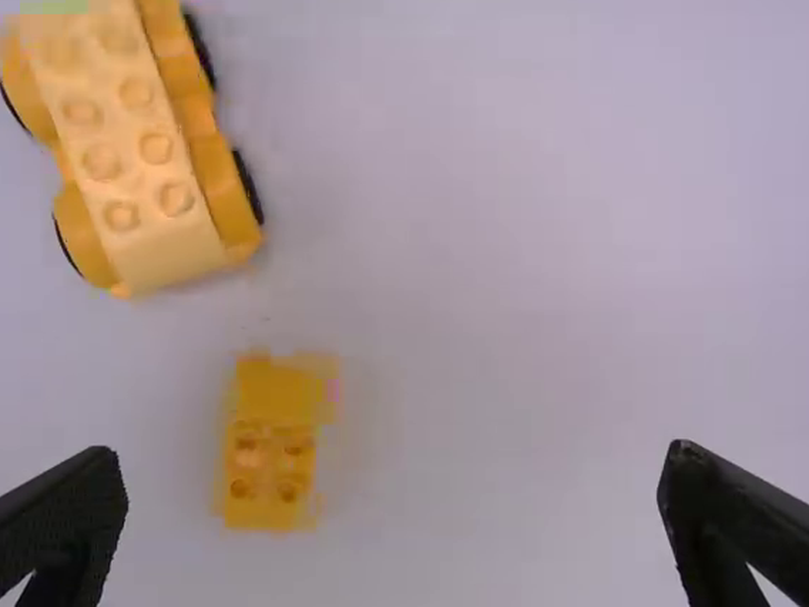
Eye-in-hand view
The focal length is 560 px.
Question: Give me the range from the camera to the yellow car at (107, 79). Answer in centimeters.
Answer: 16.1

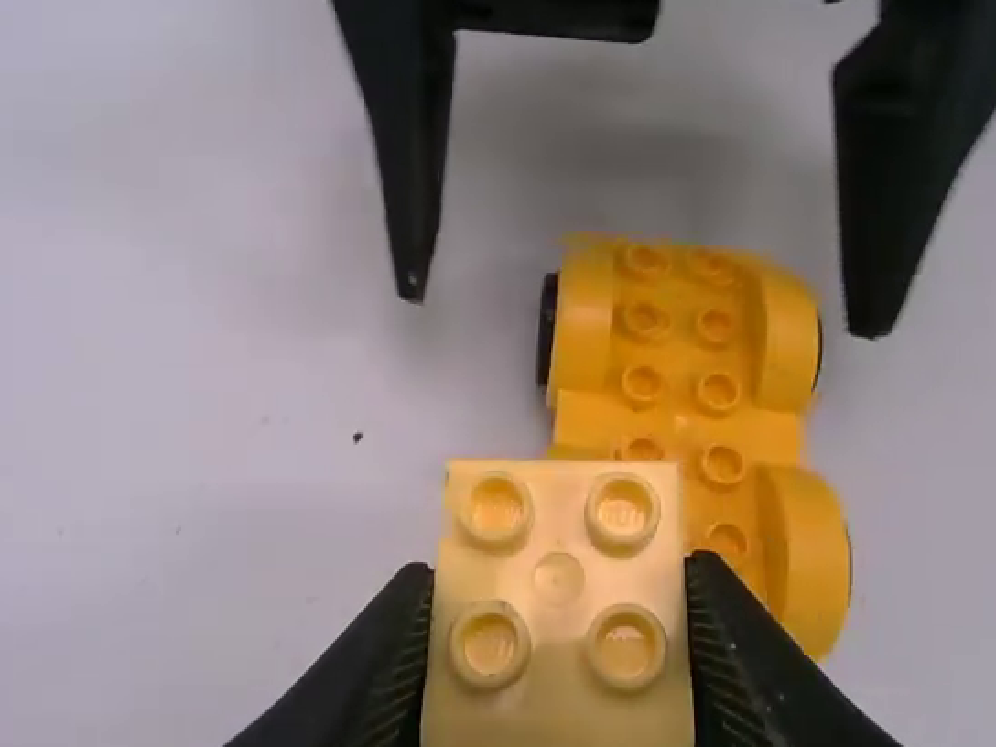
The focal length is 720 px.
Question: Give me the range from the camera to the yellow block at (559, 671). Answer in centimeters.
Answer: 8.2

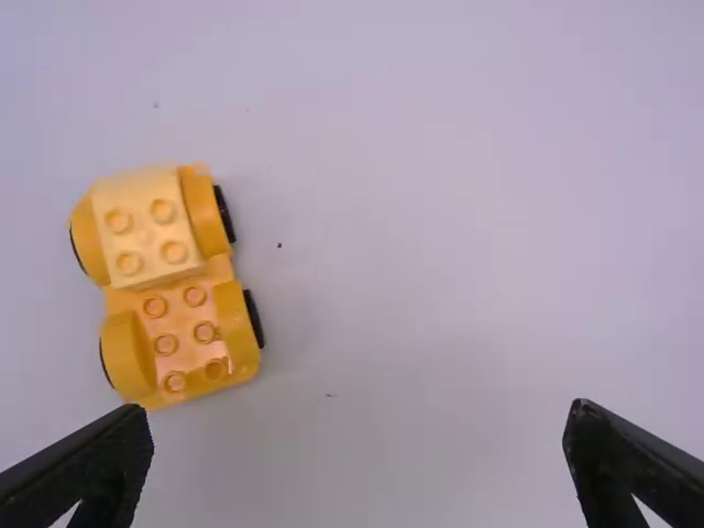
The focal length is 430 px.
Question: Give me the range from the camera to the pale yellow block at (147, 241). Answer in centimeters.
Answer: 15.8

